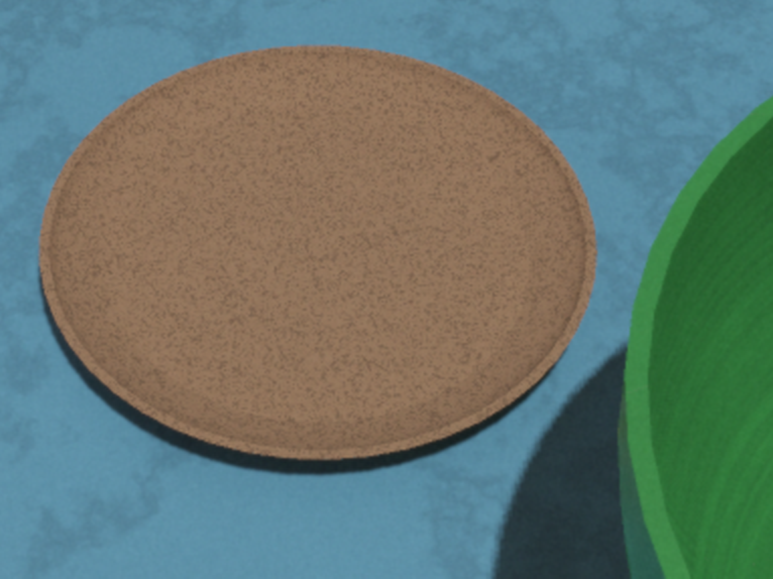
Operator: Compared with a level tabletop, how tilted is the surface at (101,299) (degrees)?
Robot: 20
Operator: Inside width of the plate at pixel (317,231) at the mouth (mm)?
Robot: 131
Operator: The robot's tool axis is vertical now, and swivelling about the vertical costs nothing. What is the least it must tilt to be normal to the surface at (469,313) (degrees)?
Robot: 0
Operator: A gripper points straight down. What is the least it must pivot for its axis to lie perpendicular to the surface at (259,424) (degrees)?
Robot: 21
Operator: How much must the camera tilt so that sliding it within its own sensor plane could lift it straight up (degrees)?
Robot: 49
